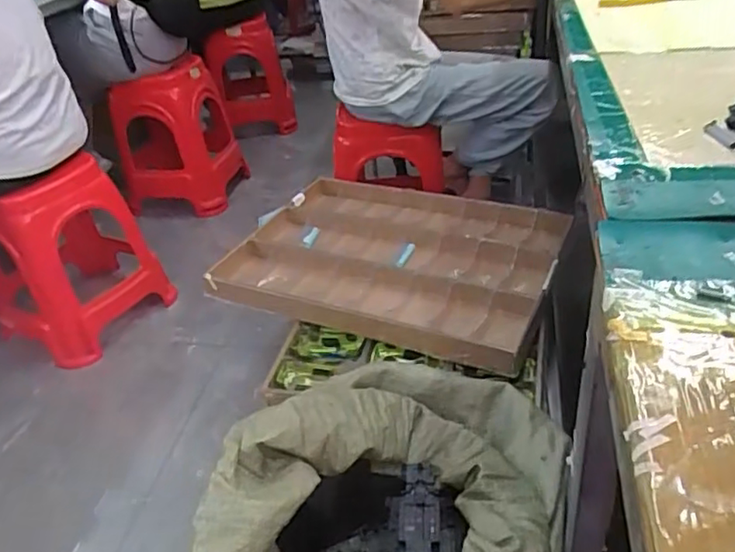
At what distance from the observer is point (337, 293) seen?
3.935 ft

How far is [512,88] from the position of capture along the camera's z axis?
4.771 ft

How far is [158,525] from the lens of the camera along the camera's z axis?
47.53 inches

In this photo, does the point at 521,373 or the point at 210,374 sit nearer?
the point at 521,373

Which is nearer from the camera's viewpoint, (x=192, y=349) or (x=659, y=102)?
(x=659, y=102)

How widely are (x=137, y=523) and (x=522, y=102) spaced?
1.25m

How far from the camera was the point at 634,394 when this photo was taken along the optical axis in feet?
0.98

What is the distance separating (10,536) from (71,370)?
1.448 feet

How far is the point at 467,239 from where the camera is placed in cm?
128.1

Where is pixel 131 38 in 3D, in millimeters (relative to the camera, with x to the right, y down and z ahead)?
(-680, -687, 1803)

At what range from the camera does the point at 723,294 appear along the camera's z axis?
1.145ft

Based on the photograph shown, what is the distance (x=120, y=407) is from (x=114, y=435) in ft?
0.29

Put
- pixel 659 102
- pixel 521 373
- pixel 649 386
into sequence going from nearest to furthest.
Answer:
pixel 649 386 → pixel 659 102 → pixel 521 373

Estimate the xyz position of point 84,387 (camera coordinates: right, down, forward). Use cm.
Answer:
(-68.4, 27.1, 153.0)

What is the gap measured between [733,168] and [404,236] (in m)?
0.88

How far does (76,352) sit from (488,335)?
108.0 cm

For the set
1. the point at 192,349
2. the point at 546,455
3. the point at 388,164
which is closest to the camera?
the point at 546,455

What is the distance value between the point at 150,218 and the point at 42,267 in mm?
658

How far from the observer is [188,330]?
1.65 m

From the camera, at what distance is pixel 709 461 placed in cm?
25.9

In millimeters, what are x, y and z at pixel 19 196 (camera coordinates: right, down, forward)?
(-802, -183, 1457)

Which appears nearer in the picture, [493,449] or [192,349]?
[493,449]

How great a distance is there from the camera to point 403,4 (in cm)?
135.5
